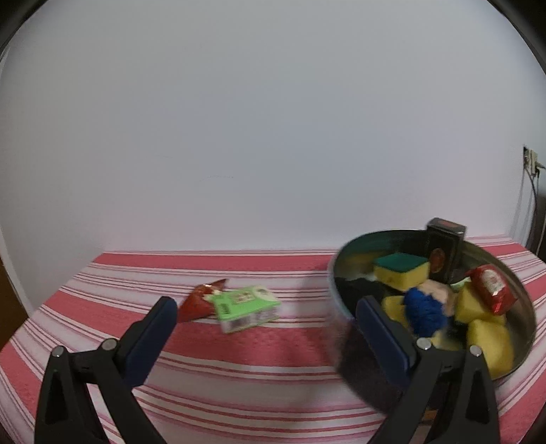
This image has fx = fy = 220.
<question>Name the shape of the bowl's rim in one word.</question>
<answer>Round</answer>
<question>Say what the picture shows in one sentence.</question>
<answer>A dark gripper reaches over a striped tablecloth with a green packet and a reddish-brown item on it, beside a large bowl full of assorted small items.</answer>
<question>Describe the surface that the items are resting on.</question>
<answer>The items are on a table covered with a red, pink and white striped cloth.</answer>
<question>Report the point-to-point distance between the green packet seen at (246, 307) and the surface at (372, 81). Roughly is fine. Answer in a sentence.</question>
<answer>distance from the green packet seen at (246, 307) to the surface at (372, 81) is roughly 406 mm</answer>
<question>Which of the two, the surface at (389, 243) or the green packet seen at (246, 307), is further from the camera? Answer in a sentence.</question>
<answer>Of the surface at (389, 243) and the green packet seen at (246, 307), the one with the larger depth is the surface at (389, 243).</answer>
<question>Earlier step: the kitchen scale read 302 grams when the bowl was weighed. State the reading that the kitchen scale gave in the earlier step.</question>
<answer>The kitchen scale read 302 grams.</answer>
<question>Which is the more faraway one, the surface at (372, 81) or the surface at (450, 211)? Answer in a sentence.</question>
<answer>Between the surface at (372, 81) and the surface at (450, 211), the greater distance from the camera belongs to the surface at (450, 211).</answer>
